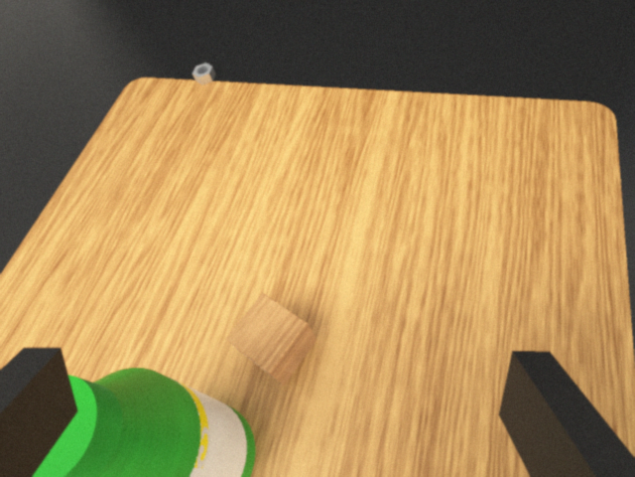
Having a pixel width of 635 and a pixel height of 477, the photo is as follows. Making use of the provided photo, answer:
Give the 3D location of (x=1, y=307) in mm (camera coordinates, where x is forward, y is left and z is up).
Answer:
(289, 215, -47)

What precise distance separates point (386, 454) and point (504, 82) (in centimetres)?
26.8

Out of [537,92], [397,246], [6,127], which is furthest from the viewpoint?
[6,127]

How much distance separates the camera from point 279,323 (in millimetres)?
218

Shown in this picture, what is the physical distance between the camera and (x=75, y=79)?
41.0 cm

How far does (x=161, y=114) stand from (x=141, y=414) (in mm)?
287

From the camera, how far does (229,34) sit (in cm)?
40.6

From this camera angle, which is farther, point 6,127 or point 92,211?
point 6,127

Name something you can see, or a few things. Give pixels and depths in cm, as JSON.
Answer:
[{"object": "cube", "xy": [273, 338], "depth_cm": 21.4}, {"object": "nut", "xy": [203, 74], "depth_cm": 36.7}, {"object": "bottle", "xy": [149, 431], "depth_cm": 13.7}]

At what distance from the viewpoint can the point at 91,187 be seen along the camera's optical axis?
1.091 ft

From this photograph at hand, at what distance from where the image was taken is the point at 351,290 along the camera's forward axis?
25.3cm

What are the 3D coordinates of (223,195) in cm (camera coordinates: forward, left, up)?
(30.6, 6.7, 3.1)

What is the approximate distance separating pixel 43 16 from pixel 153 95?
23.4cm

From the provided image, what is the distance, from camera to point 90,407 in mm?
121

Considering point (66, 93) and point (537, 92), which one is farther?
point (66, 93)

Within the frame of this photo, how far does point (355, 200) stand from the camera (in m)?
0.285

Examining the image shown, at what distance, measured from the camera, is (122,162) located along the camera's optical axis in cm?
34.1

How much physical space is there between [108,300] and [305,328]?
0.471ft
